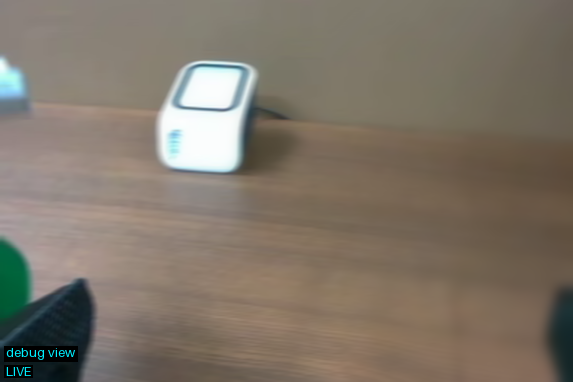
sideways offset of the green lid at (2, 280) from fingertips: 15 cm to the left
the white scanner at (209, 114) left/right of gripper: left
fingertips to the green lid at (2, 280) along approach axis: 10 cm
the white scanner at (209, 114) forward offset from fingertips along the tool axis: 39 cm
